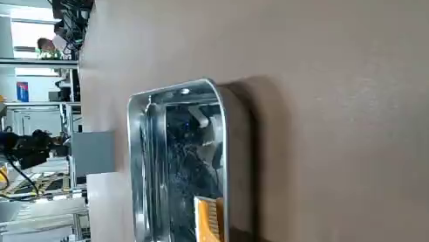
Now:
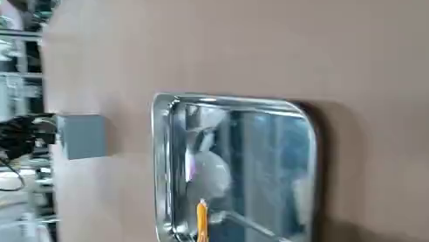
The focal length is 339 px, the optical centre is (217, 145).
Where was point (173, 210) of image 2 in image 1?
[153, 222]
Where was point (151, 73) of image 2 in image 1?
[137, 80]
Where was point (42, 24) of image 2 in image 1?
[78, 52]
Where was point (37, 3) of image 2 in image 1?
[71, 32]
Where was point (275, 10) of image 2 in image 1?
out of view
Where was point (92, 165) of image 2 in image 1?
[107, 181]
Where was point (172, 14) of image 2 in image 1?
[147, 14]
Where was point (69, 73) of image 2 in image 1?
[93, 94]
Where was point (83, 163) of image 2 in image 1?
[103, 181]
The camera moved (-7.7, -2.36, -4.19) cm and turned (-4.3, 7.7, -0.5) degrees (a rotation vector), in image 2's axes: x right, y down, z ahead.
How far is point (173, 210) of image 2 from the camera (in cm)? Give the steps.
Match in image 1: (153, 222)
Lens distortion: small
Without the rotation = (153, 222) rotated by (4.3, -7.7, 0.5) degrees = (105, 197)
Shift in x = 105 - 173 = -68 px
Pixels from centre = 105 - 217 = -112 px
Depth = (focal length * move right - pixels from centre * move ahead) / shift = (339 * (-7.7) - (-112) * (-4.19)) / (-68) = (-2610.3 - 469.28) / (-68) = -3079.58 / (-68) = 45.3 cm
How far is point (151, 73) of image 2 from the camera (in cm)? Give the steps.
Match in image 1: (137, 80)
Lens distortion: small
Without the rotation = (137, 80) rotated by (4.3, -7.7, 0.5) degrees = (86, 49)
Shift in x = 86 - 151 = -65 px
Pixels from centre = 86 - 217 = -131 px
Depth = (focal length * move right - pixels from centre * move ahead) / shift = (339 * (-7.7) - (-131) * (-4.19)) / (-65) = (-2610.3 - 548.89) / (-65) = -3159.19 / (-65) = 48.6 cm
